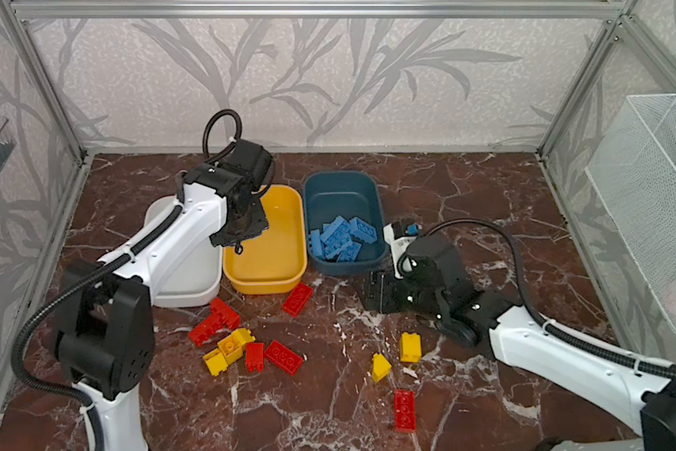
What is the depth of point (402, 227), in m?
0.774
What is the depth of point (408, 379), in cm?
87.5
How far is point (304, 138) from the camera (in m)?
1.247
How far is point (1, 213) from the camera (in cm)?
97.5
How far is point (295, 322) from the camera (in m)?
0.944
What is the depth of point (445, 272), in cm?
64.9
